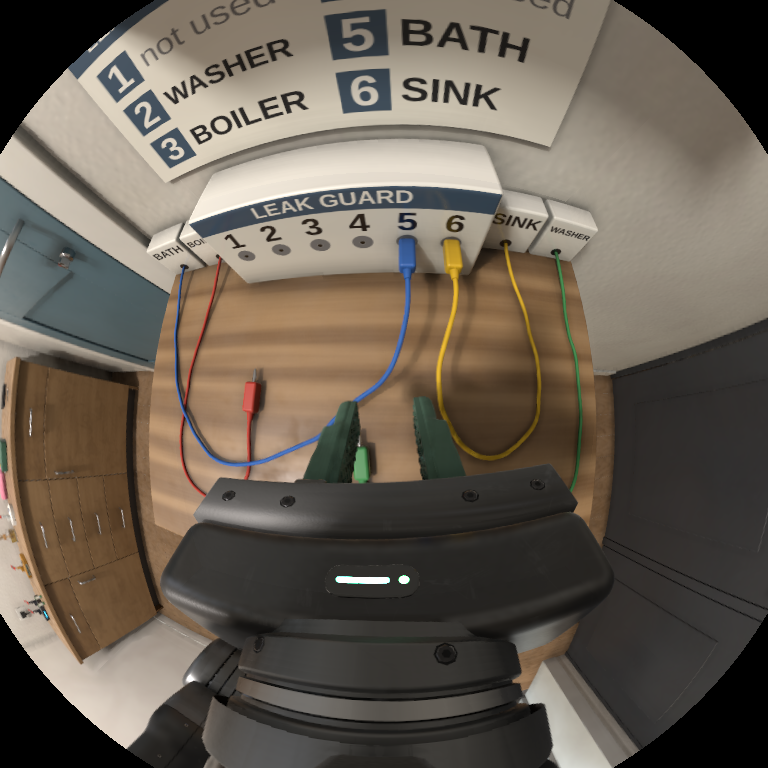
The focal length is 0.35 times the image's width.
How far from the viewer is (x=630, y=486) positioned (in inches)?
30.72

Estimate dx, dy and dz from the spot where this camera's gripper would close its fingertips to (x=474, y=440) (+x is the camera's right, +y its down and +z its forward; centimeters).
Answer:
(8.1, 3.4, 7.1)

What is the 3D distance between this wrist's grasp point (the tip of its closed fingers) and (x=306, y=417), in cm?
11.1

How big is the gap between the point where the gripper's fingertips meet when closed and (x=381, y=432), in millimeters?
81

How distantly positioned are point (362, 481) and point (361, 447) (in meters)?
0.030

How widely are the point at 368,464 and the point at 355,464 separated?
0.011m

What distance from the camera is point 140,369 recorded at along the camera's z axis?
1106mm

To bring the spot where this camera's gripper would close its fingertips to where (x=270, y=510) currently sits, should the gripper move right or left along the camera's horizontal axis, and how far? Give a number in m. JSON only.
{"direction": "left", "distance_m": 0.033}

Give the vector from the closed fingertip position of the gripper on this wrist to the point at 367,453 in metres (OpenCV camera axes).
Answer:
(-0.015, 0.042, 0.063)

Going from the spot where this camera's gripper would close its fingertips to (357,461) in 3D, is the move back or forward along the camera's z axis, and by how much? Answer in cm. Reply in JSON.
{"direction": "forward", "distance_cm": 6.0}

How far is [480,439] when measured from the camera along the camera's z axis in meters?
0.233

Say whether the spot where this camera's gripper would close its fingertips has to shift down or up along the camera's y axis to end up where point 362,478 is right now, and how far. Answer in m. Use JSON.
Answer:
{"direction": "down", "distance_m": 0.063}

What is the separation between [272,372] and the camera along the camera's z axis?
254mm

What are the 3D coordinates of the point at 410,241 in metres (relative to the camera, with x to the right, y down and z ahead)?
(0.022, -0.117, 0.200)

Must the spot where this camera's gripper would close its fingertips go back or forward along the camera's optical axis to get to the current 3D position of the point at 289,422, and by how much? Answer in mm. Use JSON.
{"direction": "forward", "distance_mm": 82}

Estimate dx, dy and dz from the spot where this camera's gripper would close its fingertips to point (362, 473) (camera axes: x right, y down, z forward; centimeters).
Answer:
(-2.0, 5.9, 5.8)

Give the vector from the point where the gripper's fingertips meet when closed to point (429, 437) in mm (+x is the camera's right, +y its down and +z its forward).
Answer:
(19, 6, -47)

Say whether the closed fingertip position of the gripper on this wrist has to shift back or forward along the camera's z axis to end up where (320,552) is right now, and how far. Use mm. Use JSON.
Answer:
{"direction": "back", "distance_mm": 112}

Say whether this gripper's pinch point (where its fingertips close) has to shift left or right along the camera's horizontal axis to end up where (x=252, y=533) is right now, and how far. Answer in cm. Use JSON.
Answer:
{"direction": "left", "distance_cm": 3.5}
